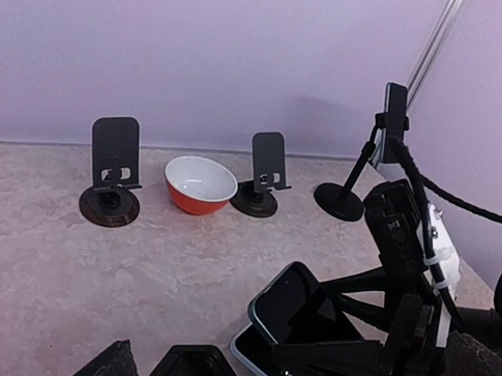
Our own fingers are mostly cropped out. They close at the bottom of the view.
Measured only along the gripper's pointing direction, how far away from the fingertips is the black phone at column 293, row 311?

120mm.

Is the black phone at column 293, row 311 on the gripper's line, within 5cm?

No.

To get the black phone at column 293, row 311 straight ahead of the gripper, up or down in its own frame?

Down.

